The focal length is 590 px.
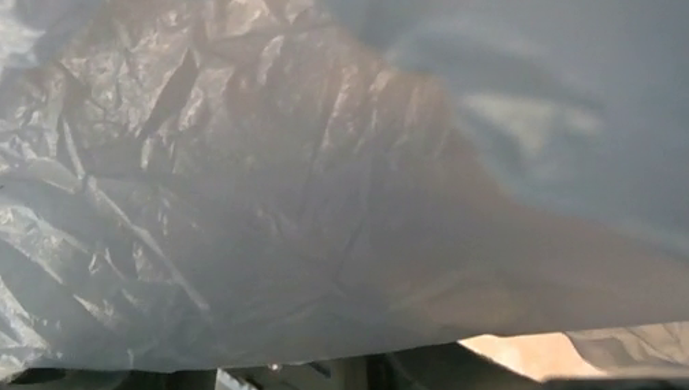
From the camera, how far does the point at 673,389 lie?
0.035 meters

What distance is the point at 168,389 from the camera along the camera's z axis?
81 millimetres

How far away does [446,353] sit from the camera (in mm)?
85

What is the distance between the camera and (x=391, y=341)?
8.6 cm

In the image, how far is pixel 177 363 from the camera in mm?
82
